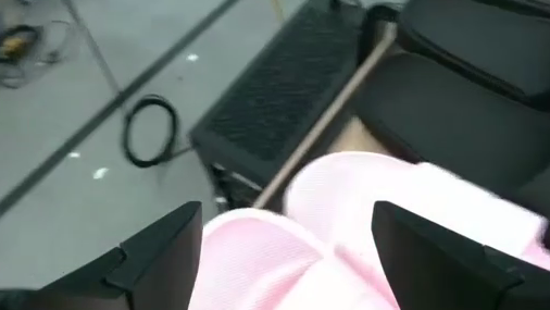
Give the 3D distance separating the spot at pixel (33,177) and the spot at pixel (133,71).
Roughly 654 millimetres.
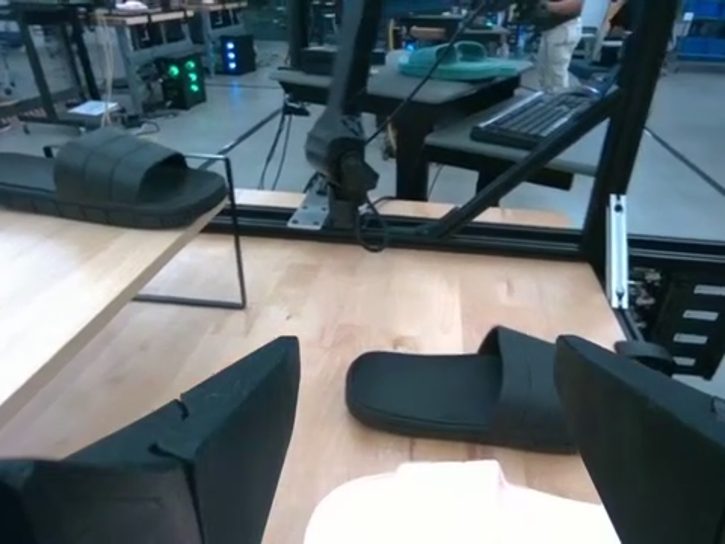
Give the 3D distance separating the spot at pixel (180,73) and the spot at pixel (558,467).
Roughly 5313 millimetres.
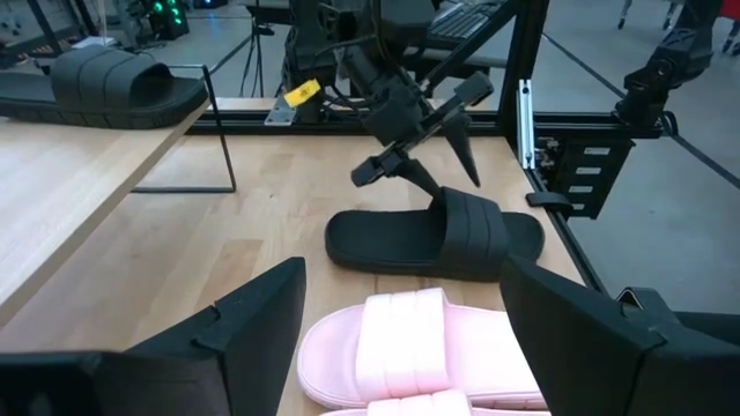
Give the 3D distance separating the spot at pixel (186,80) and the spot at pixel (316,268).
Roughly 257 millimetres.
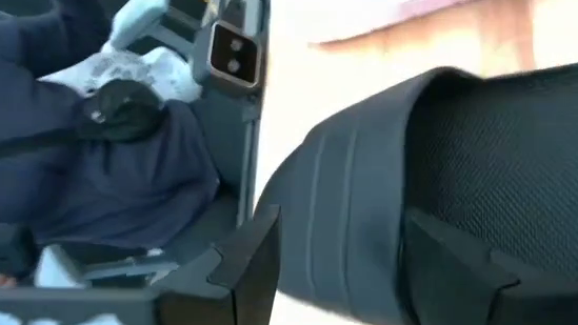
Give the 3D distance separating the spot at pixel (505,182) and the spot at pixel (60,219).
Roughly 696 millimetres.
